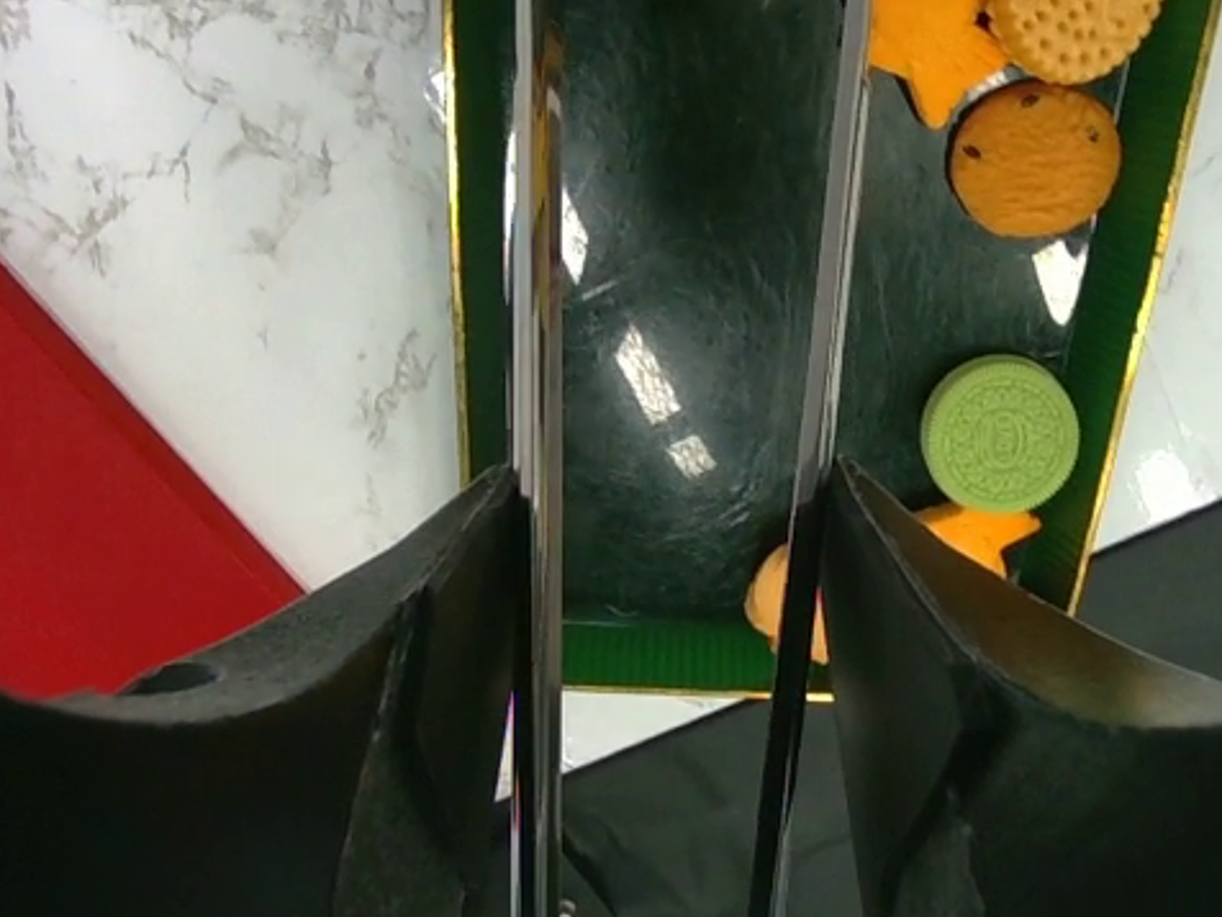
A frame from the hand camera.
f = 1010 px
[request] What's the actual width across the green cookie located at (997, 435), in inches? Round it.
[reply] 2
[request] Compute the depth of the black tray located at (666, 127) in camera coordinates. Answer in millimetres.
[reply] 265
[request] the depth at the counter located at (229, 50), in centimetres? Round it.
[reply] 26
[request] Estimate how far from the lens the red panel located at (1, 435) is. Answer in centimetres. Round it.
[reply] 30
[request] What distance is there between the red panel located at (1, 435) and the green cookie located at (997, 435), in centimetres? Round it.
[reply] 29
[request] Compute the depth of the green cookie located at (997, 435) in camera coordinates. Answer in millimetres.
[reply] 284
